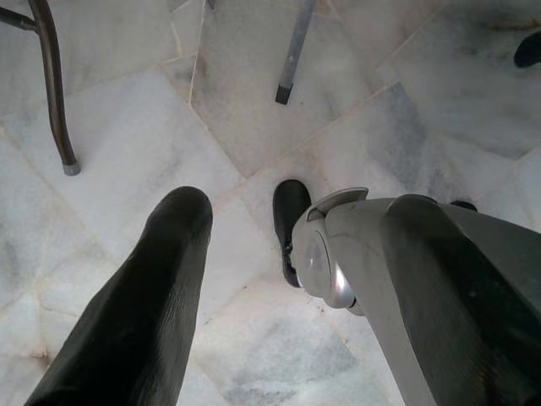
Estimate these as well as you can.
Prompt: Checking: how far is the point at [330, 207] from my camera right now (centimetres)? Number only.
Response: 29.9

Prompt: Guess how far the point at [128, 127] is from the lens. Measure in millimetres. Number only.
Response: 569

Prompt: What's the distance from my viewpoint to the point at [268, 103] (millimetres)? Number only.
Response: 576

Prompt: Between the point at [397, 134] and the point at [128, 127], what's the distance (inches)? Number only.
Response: 18.1

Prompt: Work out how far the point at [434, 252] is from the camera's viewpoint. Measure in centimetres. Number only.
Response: 7.6

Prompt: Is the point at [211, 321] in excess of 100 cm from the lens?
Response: No.

